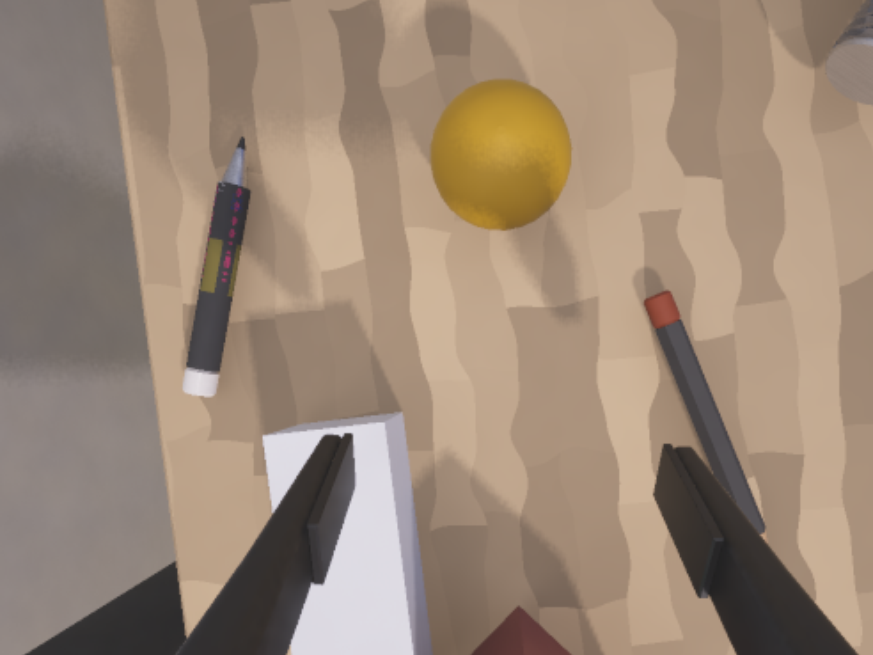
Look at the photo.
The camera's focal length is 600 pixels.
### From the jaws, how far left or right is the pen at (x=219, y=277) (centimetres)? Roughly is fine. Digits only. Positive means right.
-9

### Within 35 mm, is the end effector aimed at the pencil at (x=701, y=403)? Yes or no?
no

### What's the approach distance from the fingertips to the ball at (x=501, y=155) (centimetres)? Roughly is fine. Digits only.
4

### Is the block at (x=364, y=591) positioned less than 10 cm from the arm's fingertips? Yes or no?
yes

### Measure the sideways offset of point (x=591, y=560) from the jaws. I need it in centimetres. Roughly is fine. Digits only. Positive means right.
3

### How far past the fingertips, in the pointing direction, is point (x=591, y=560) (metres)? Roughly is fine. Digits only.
0.03

